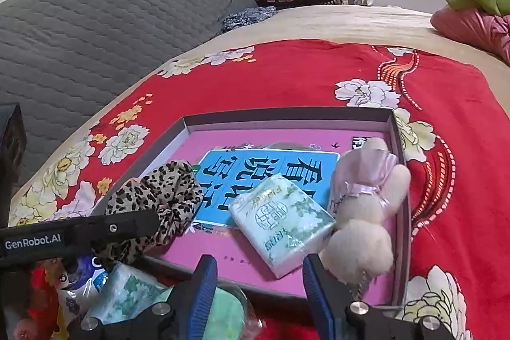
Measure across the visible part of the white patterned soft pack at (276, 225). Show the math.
True span ≈ 5.5 cm
Edges: (252, 244), (312, 198)
Span in pixels = √((312 - 252)² + (244 - 198)²) = 76 px
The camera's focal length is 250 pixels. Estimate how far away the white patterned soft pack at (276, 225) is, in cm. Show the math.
Distance from the camera = focal length × true span / span in pixels = 250 × 5.5 / 76 = 18.1 cm
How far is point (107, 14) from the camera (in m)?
0.56
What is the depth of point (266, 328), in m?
0.15
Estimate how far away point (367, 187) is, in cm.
15.2
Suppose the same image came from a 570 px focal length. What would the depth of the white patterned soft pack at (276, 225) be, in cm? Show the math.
Distance from the camera = focal length × true span / span in pixels = 570 × 5.5 / 76 = 41.2 cm
